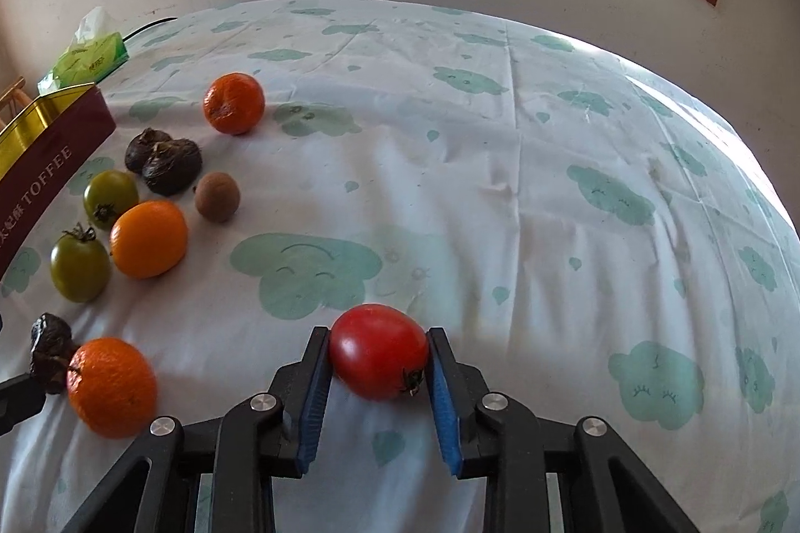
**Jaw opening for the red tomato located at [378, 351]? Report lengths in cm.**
Around 3.2 centimeters

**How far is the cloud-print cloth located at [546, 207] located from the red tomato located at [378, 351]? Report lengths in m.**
Around 0.131 meters

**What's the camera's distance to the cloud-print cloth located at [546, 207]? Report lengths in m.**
Around 0.173 meters

